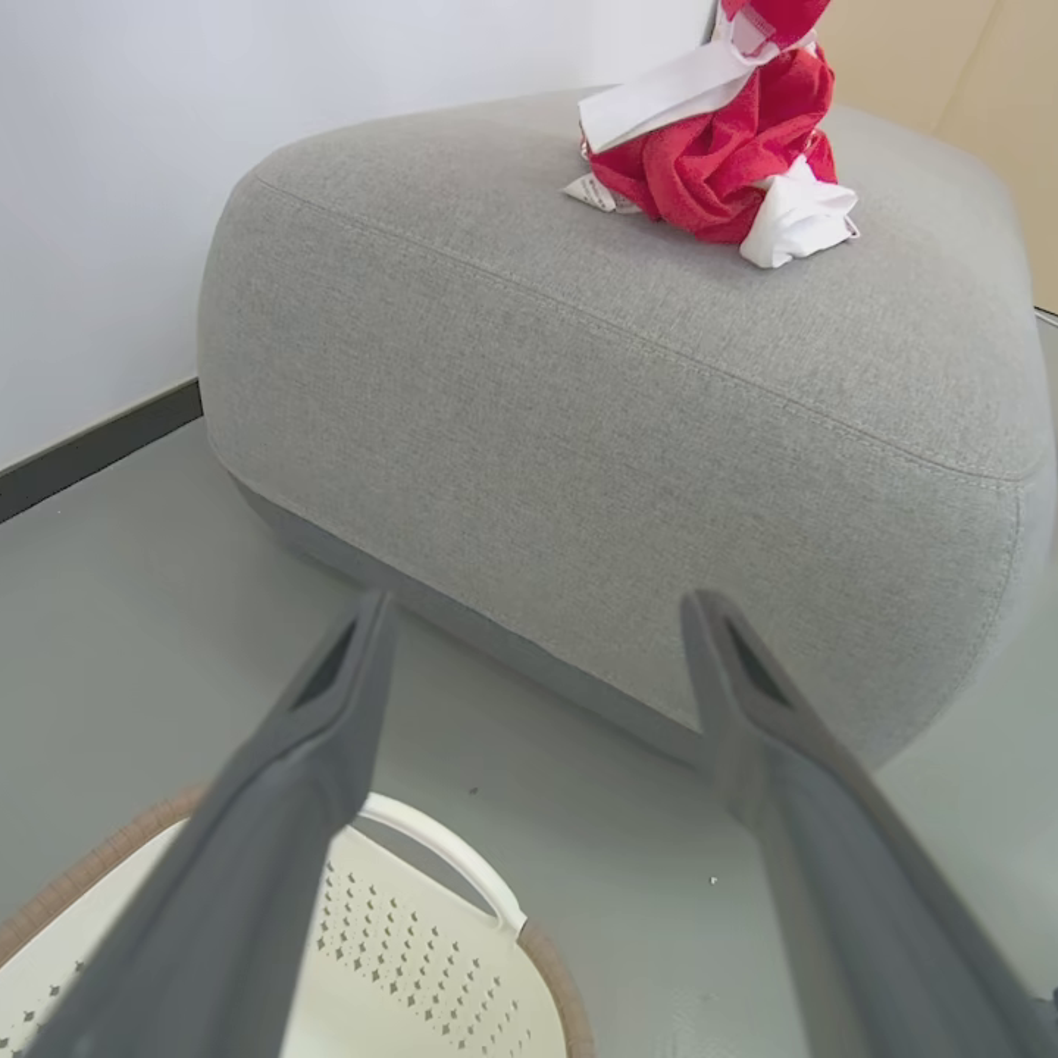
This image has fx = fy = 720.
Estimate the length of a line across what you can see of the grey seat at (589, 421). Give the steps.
Real size ≈ 51.9 cm
Edge pixels: (199, 393), (1055, 456)
Size in pixels = √((1055 - 199)² + (456 - 393)²) = 858 px
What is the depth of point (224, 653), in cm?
53.6
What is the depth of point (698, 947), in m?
0.44
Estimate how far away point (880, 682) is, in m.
0.37
